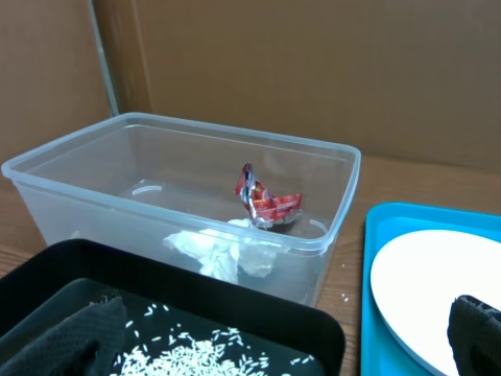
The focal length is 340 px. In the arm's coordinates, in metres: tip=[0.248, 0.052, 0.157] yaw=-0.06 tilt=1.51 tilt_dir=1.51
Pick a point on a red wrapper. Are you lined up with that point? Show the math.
Red wrapper: pixel (272, 210)
Going straight down, the gripper lands: below the image
Offset right in the image ≈ -0.010 m
Offset up in the image ≈ 0.222 m
Image right, in the arm's axes = (cos(yaw), sin(yaw)) = (cos(-0.06), sin(-0.06)) = (0.998, -0.060)
Image up, in the arm's axes = (-sin(yaw), cos(yaw)) = (0.060, 0.998)
Move = offset right × image right + offset up × image up = -0.010 × (0.998, -0.060) + 0.222 × (0.060, 0.998) = (0.003, 0.222) m
Target = tip + move = (0.248, 0.052) + (0.003, 0.222) = (0.251, 0.274) m
Length of the move = √(0.003² + 0.222²) = 0.222 m
Lined up (within 0.02 m)? 0.222 ≥ 0.02, so no
